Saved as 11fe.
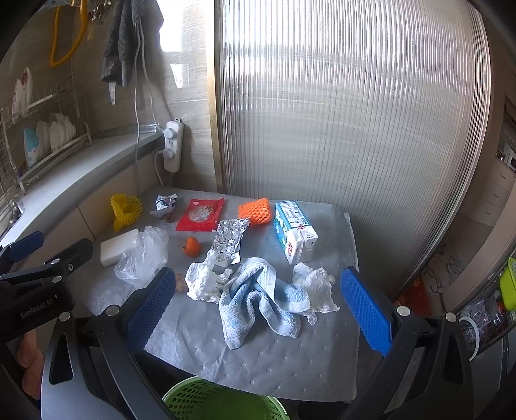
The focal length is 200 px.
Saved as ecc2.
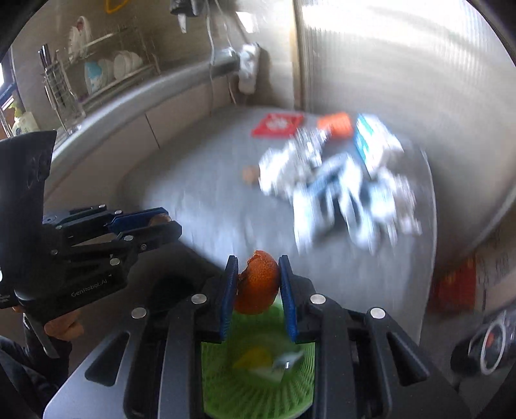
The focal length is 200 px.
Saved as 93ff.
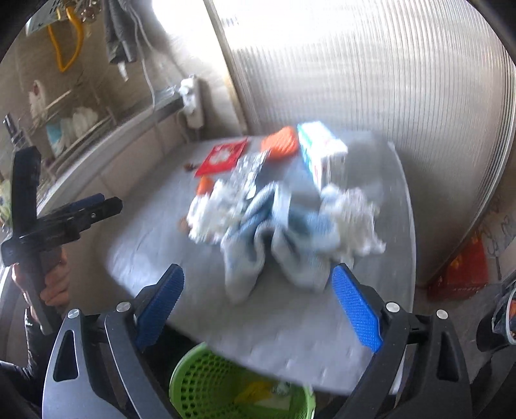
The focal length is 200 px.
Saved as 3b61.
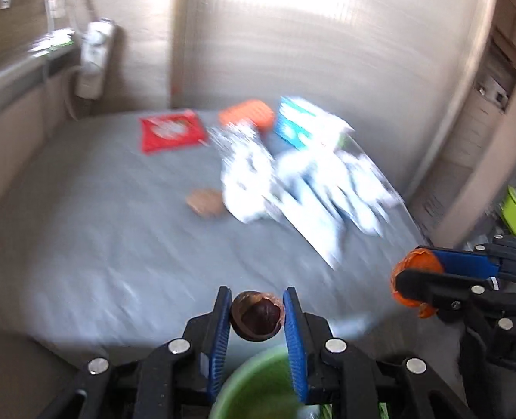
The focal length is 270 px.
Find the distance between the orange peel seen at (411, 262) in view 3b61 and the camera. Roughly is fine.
14 centimeters

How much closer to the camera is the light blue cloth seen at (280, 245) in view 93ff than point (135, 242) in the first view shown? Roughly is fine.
13 centimeters

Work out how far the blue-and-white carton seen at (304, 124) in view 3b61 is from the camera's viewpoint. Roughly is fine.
37 centimeters

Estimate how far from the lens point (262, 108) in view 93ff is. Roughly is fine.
46 centimeters

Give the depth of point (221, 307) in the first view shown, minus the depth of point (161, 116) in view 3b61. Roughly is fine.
-17 centimeters

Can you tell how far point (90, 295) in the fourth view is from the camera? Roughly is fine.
18 centimeters

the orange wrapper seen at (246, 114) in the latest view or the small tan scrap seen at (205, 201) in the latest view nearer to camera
the small tan scrap

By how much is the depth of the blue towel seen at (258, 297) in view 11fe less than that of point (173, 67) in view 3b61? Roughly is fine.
16 centimeters

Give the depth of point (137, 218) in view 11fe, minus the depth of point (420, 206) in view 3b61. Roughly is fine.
-129 centimeters

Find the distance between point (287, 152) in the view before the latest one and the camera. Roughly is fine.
33 centimeters

